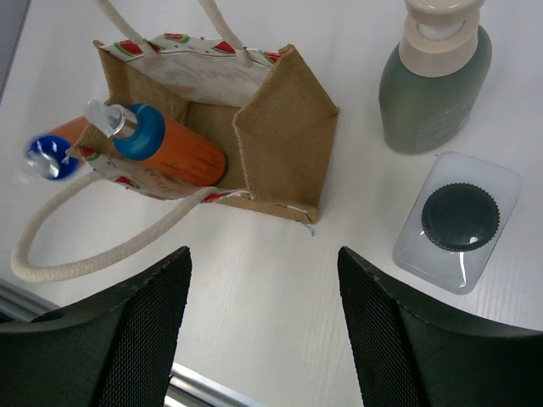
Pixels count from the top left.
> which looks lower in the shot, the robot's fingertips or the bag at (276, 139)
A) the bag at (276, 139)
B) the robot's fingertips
B
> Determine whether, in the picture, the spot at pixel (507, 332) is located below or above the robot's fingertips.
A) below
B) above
A
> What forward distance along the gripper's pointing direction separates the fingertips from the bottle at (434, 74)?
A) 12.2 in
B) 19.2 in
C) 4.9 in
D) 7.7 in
C
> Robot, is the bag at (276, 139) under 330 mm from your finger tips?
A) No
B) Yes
B
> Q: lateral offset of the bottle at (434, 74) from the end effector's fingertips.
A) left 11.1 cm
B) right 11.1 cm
B
